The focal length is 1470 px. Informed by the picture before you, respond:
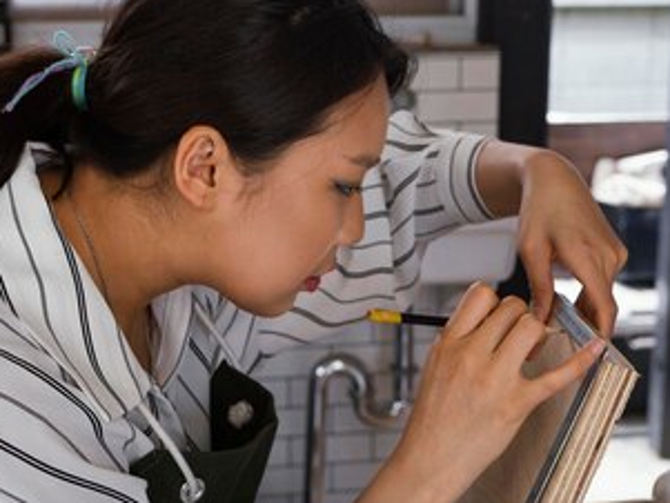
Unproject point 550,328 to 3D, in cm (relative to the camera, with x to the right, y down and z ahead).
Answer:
(21, 8, 146)

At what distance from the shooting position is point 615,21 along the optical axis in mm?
6580

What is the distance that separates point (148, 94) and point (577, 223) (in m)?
0.61

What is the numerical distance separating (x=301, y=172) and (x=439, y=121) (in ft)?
7.88

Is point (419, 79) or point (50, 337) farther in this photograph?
point (419, 79)

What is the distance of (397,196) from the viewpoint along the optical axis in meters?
2.02

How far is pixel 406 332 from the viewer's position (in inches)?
145

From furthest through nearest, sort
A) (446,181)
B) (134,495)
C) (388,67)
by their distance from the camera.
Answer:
(446,181) > (388,67) > (134,495)

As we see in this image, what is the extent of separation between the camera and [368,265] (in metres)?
1.98

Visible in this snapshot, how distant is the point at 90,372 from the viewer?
4.38 ft

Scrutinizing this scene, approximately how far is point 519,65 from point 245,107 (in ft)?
8.31

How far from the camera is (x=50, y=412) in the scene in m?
1.23

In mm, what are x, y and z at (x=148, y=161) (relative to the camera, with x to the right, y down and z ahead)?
(-180, -87, 1410)

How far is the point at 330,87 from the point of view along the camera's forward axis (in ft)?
4.55

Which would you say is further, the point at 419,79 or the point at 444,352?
the point at 419,79

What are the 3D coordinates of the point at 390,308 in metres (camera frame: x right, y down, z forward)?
(0.08, 0.08, 2.07)

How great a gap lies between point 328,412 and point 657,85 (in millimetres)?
3410

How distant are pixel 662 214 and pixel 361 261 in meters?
3.34

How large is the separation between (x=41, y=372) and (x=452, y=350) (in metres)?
0.37

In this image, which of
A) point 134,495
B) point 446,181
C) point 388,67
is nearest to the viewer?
point 134,495

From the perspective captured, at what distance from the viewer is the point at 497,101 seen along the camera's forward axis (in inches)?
149

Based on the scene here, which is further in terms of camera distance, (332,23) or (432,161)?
(432,161)

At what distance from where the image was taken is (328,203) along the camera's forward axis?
1.42 metres
